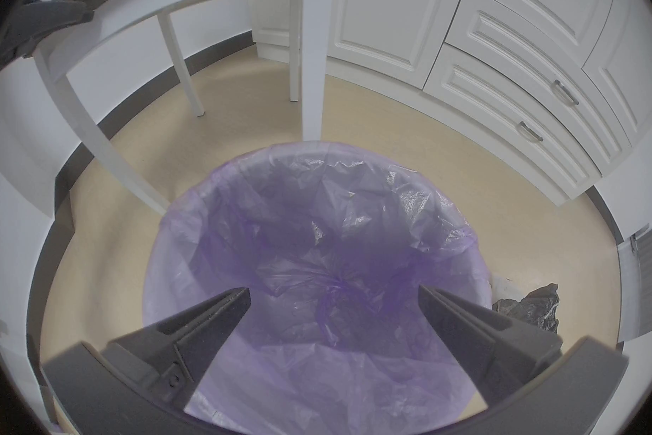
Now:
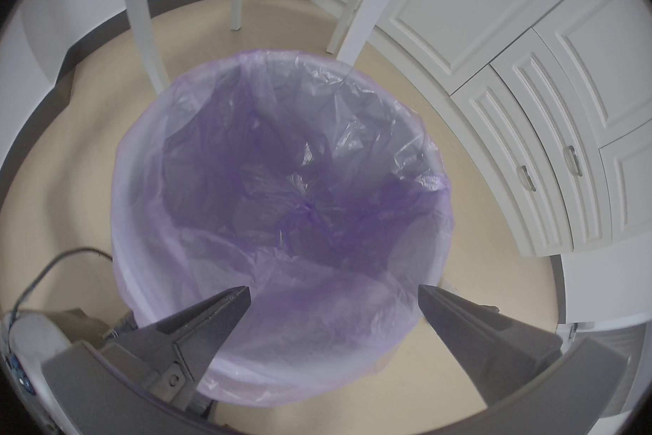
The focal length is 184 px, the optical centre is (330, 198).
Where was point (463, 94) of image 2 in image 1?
[433, 82]
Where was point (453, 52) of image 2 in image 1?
[406, 48]
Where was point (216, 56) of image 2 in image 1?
[193, 147]
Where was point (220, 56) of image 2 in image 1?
[197, 146]
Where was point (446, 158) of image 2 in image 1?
[445, 151]
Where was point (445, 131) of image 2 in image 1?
[433, 125]
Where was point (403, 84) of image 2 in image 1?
[374, 98]
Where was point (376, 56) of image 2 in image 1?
[338, 84]
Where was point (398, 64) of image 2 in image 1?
[361, 82]
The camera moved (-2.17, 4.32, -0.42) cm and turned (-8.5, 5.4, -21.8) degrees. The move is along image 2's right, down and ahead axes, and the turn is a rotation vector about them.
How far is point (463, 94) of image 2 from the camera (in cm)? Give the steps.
Same point in image 1: (433, 82)
Lens distortion: too large to triangulate
Estimated depth ≈ 48.4 cm
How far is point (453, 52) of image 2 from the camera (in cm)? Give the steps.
Same point in image 1: (406, 48)
Lens distortion: too large to triangulate
Estimated depth ≈ 41.9 cm
